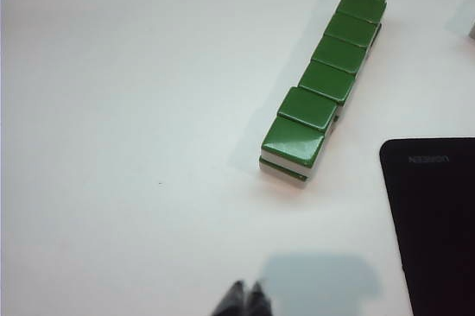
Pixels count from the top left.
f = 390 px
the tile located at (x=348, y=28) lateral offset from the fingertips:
Right 67 mm
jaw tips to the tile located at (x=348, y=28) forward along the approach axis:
312 mm
